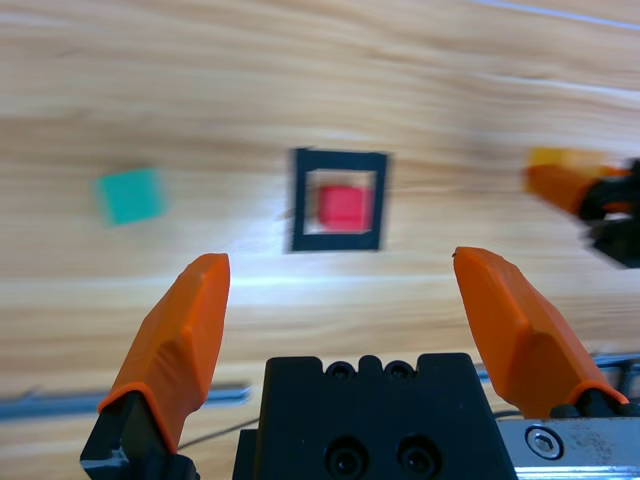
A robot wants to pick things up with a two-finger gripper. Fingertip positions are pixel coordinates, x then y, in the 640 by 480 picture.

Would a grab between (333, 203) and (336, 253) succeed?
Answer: No

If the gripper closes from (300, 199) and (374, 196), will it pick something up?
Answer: Yes

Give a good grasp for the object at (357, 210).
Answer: [[303, 197], [369, 212]]

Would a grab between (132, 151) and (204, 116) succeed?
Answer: No

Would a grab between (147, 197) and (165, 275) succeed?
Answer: No

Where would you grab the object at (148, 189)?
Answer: [[101, 199], [175, 189]]

